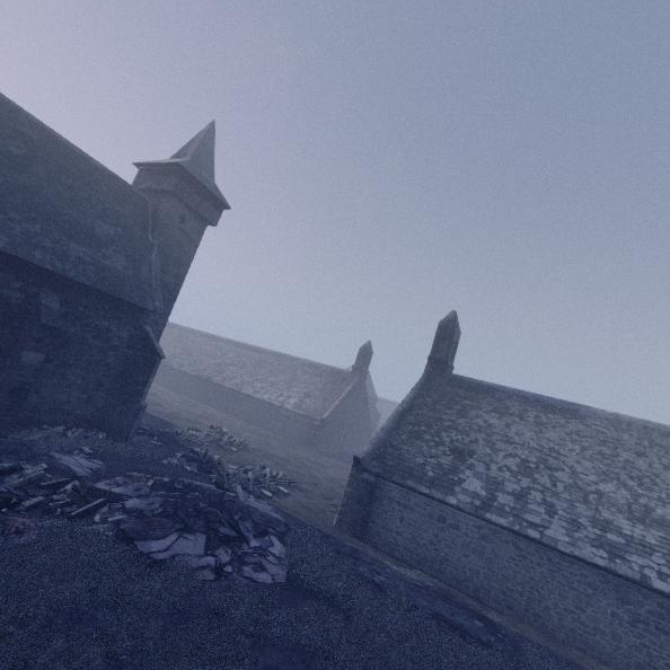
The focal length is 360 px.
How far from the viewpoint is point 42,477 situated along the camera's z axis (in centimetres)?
1123

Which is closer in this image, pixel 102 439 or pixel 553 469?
pixel 553 469

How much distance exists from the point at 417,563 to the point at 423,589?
181 cm

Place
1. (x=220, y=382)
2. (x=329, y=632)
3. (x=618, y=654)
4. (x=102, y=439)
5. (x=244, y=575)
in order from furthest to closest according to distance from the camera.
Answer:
1. (x=220, y=382)
2. (x=102, y=439)
3. (x=618, y=654)
4. (x=244, y=575)
5. (x=329, y=632)

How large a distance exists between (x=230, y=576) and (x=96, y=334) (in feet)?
42.2

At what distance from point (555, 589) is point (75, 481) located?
16.6 metres

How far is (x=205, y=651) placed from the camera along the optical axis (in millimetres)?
6533

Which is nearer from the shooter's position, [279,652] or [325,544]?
[279,652]

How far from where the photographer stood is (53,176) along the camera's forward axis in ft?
54.7

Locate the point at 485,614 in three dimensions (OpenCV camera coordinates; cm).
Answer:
(526, 976, 1239)

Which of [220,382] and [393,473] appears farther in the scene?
[220,382]

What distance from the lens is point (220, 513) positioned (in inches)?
496

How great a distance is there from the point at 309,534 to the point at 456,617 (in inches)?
222

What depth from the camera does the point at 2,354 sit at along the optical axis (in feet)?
47.3

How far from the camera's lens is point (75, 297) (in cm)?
1615

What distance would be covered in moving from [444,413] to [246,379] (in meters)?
29.9

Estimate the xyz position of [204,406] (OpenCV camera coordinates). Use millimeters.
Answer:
(-15145, 8428, 42386)

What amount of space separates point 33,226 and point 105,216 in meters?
3.80

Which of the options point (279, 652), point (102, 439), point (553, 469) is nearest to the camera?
point (279, 652)

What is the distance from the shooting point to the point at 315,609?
8920mm

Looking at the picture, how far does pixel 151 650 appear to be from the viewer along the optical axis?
20.9ft

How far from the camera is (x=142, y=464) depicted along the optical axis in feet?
54.8

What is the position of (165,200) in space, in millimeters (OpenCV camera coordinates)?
(-9851, -7804, 21295)
